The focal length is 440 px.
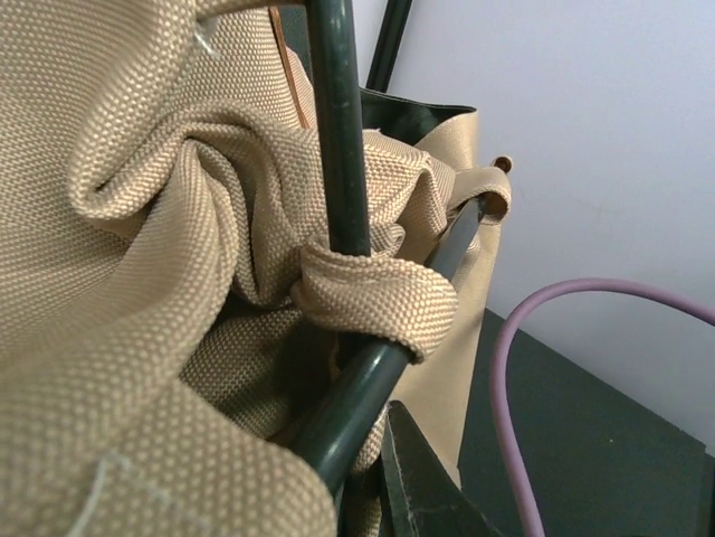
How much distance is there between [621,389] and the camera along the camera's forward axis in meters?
0.635

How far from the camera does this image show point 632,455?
0.487 metres

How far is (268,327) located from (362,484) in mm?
37

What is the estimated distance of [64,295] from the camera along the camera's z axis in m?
0.098

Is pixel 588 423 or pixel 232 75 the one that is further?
pixel 588 423

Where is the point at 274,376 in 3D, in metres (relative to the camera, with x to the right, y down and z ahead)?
(-0.018, 0.023, 0.094)

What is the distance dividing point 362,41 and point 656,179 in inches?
19.36

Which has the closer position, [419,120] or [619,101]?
[419,120]

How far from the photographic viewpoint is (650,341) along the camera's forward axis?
1.960 feet

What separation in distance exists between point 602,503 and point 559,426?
0.304 ft

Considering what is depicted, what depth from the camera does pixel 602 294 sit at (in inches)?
24.60

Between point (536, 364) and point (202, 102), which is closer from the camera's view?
point (202, 102)

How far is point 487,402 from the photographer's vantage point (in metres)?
0.495

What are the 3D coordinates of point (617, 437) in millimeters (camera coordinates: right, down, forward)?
(302, 194, 507)

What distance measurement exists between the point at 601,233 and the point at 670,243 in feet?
0.268

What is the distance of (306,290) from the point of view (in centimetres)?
8.2

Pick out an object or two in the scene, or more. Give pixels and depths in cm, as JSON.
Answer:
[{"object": "pole", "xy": [358, 404], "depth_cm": 6.7}]

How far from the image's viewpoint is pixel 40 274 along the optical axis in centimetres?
10.0
